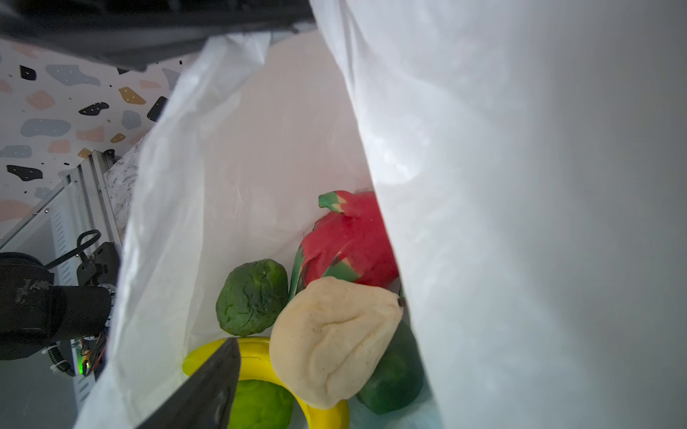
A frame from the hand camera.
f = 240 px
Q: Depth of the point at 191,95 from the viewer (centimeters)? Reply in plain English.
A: From where the picture was taken, the point at 191,95 is about 7.4 centimeters away.
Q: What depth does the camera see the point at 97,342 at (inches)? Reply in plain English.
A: The z-distance from the camera to the point at 97,342 is 13.0 inches.
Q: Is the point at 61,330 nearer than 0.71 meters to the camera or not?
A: yes
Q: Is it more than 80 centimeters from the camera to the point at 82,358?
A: no
